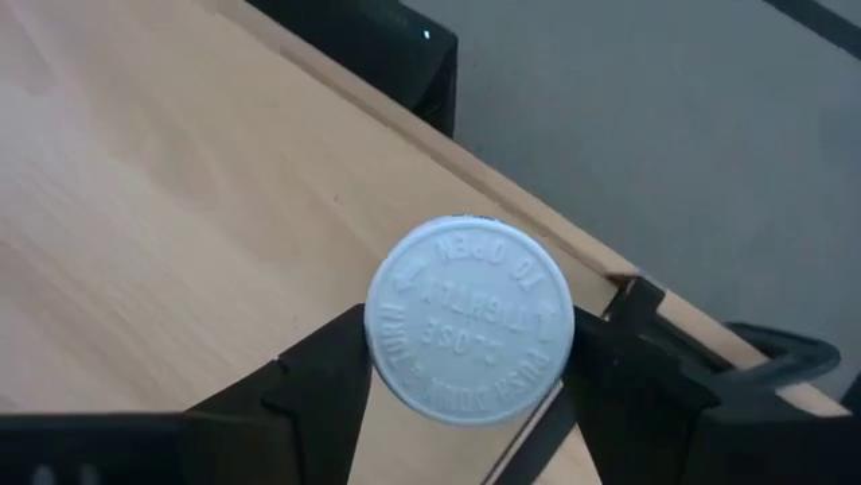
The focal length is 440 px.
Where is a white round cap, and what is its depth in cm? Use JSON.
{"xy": [471, 310], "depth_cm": 8.8}
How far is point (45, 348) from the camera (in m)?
0.199
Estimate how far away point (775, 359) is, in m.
0.303
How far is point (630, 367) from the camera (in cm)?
7.4
